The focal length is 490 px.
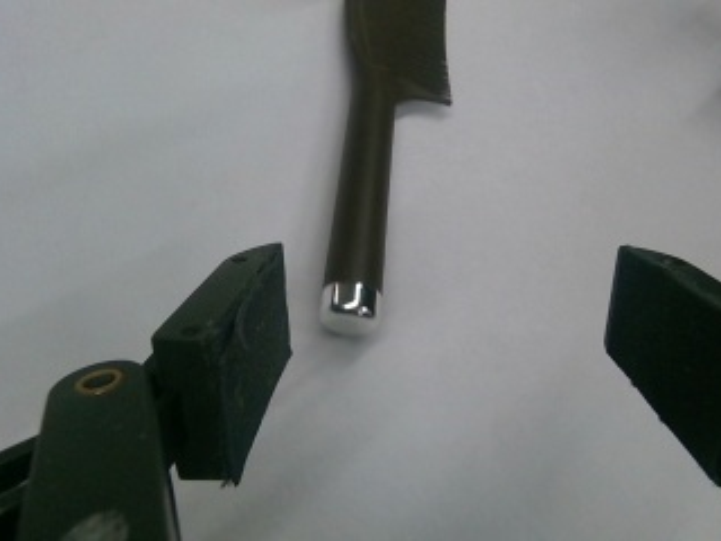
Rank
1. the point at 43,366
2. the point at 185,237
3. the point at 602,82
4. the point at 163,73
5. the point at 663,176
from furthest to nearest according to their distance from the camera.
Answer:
1. the point at 602,82
2. the point at 663,176
3. the point at 163,73
4. the point at 185,237
5. the point at 43,366

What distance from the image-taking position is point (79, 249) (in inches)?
6.14

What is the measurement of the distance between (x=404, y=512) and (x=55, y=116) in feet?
0.57

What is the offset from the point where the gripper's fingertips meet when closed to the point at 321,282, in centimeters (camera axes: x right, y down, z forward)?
(-3.2, 0.2, 6.0)

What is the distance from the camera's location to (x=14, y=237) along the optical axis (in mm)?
153

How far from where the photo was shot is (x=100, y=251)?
15.7 cm

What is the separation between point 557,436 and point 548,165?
0.403ft

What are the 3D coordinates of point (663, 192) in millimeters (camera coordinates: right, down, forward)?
(153, -39, 235)

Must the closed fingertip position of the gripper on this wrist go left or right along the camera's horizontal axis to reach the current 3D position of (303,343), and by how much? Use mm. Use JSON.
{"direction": "left", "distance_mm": 37}

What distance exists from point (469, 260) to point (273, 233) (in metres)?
0.07

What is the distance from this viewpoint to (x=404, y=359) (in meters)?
0.17

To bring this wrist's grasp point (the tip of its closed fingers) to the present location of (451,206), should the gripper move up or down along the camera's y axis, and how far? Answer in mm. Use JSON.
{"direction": "up", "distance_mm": 28}

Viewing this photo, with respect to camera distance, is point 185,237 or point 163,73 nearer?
point 185,237

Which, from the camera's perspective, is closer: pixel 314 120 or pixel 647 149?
pixel 314 120

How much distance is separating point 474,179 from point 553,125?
0.210 ft

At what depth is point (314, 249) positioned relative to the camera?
0.17 meters

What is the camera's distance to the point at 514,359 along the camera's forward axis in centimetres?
17.5

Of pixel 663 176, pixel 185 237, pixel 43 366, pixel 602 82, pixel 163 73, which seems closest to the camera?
pixel 43 366

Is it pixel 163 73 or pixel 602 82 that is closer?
pixel 163 73

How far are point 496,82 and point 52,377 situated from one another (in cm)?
22.0

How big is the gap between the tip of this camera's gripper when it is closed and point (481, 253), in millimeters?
87

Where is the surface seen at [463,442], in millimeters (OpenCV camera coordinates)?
(34, 56, 157)

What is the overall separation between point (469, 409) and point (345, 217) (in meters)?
0.08

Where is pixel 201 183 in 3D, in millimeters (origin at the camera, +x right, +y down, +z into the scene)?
(-55, -30, 175)

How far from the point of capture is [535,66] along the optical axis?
25.3 cm

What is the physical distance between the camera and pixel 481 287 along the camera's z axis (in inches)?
7.28

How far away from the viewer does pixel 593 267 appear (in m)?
0.20
